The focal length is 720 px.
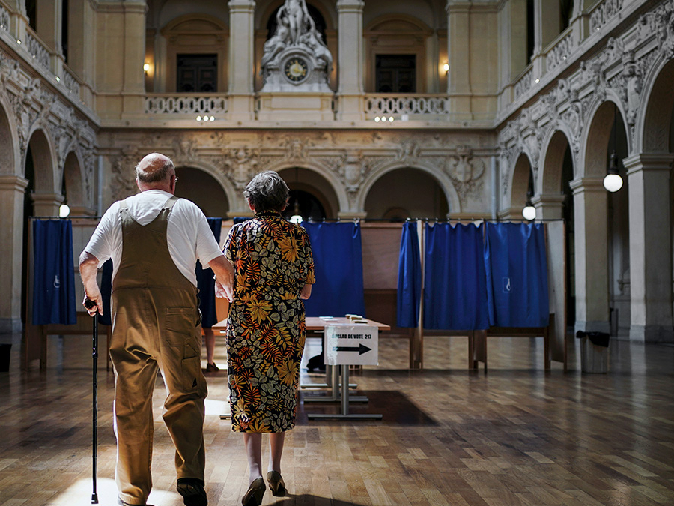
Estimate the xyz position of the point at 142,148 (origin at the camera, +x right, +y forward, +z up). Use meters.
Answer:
(-5.58, 20.46, 3.01)

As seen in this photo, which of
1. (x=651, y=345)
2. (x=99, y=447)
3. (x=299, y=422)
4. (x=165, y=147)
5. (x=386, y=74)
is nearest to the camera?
(x=99, y=447)

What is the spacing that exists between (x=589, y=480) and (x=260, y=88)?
816 inches

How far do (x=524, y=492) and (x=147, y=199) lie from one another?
2.39m

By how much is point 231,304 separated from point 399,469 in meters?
1.40

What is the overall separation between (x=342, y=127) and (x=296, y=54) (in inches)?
97.0

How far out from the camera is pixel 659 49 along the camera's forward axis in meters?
11.9

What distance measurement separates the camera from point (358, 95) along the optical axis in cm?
2063

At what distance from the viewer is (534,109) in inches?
699

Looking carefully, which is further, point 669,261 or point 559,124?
point 559,124

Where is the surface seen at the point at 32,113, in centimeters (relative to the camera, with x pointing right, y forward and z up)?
(-657, 1525, 301)

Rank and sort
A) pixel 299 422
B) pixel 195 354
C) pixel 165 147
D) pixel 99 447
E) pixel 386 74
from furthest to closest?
pixel 386 74 > pixel 165 147 > pixel 299 422 > pixel 99 447 > pixel 195 354

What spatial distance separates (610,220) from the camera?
20.0 meters

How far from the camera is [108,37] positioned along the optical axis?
66.8 ft

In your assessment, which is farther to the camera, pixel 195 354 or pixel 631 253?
pixel 631 253

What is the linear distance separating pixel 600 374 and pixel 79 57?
16.0 m

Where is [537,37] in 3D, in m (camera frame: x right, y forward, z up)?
(4.75, 17.52, 5.12)

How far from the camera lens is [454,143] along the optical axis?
2091 cm

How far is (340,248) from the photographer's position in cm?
932

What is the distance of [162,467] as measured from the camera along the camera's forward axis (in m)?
4.18

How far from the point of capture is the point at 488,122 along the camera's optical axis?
20743mm

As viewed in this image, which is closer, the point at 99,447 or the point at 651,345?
the point at 99,447

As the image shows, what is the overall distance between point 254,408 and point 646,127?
11.0 metres
